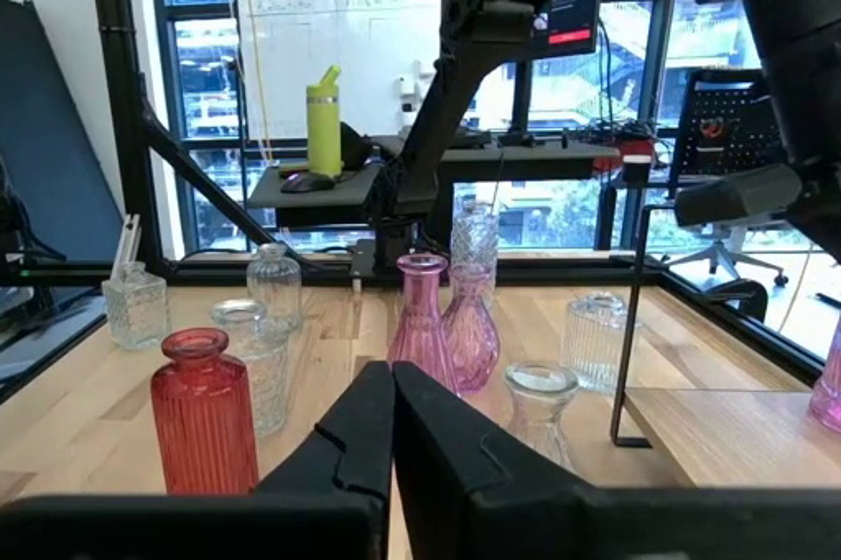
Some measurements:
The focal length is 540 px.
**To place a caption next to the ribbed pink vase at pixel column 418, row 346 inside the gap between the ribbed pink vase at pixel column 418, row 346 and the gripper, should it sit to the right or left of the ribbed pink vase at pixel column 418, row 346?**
left

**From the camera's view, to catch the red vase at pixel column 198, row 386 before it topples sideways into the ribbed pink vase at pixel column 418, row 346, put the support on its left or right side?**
right

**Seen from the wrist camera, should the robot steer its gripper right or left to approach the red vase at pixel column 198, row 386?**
left

